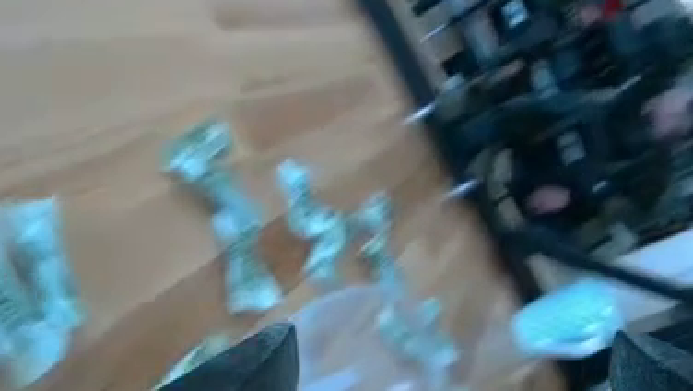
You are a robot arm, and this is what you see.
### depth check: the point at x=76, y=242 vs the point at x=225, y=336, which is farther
The point at x=225, y=336 lies farther out.

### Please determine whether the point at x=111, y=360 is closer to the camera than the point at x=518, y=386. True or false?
True

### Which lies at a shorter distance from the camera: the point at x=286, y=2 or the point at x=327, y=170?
The point at x=327, y=170 is closer.

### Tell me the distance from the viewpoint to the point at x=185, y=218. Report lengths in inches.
Roughly 13.4in from the viewpoint.

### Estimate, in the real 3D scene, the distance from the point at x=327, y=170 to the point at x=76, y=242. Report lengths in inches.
9.6in

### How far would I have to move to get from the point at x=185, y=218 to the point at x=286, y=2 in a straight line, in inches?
~12.0in

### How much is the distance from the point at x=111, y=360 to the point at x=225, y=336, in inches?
About 2.7in, straight-line.

